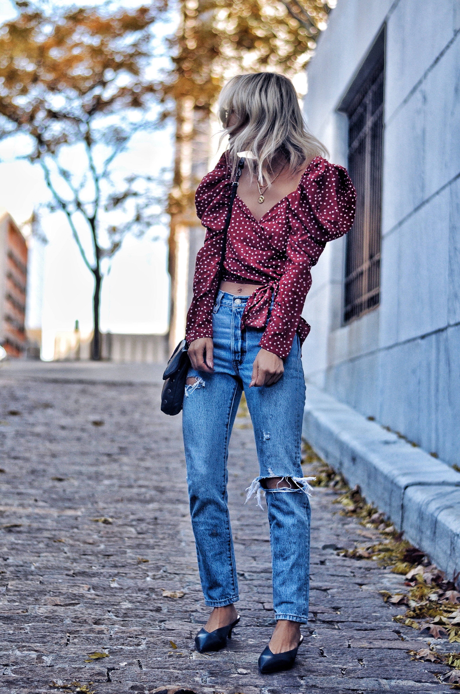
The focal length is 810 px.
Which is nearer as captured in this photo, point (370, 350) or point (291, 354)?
point (291, 354)

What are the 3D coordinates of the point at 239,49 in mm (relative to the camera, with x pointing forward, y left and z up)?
(17781, -202, 6493)

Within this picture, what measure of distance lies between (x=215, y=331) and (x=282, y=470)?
1.88ft

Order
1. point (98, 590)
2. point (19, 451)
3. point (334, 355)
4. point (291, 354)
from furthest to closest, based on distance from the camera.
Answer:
point (334, 355) → point (19, 451) → point (98, 590) → point (291, 354)

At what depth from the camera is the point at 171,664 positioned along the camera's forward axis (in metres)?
2.94

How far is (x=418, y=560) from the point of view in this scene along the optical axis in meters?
4.20

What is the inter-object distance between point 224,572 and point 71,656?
0.63m

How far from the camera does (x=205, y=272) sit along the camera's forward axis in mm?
3098

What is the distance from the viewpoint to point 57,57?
2148cm

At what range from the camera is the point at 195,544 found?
359 cm

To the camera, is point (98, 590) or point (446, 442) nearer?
point (98, 590)

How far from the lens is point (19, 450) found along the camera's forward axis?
24.1 feet

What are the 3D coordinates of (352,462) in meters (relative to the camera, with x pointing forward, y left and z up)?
(6.00, -0.90, -0.85)

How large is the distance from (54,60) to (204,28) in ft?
13.9

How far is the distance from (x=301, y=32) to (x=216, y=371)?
14.3 meters

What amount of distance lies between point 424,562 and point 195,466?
171cm

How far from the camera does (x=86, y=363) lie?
1891 cm

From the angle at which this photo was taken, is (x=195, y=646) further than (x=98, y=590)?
No

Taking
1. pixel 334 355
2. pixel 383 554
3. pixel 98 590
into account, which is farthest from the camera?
pixel 334 355

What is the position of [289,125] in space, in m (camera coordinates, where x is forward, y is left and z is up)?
(3.08, -0.22, 0.84)

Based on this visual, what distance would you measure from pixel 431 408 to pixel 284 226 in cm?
277

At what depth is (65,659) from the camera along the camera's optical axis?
9.63 feet

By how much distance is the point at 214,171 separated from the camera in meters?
3.20
